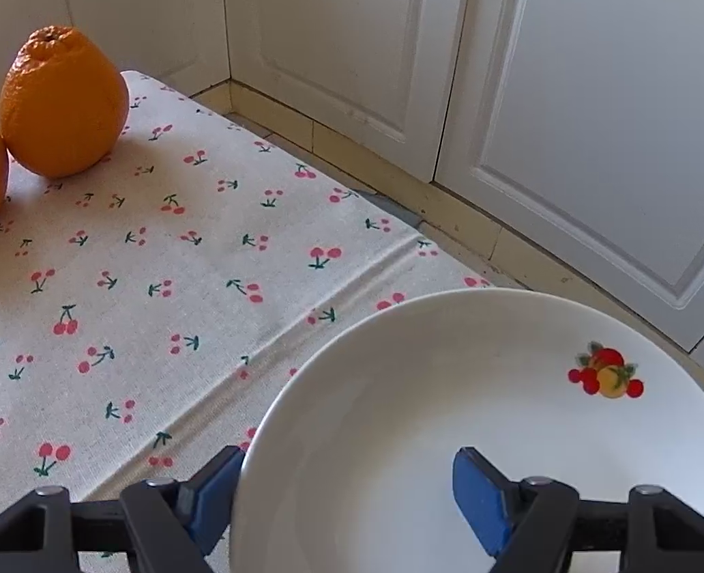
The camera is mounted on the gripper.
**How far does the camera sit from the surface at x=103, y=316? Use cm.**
20.8 cm.

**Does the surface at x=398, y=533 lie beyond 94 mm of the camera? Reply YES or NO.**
YES.

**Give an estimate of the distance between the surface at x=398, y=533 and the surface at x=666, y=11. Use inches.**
26.6 in.

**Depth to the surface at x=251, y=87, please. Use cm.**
118.9 cm.

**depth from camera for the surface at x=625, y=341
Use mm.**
167 mm.

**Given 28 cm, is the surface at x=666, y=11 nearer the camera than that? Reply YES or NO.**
NO.

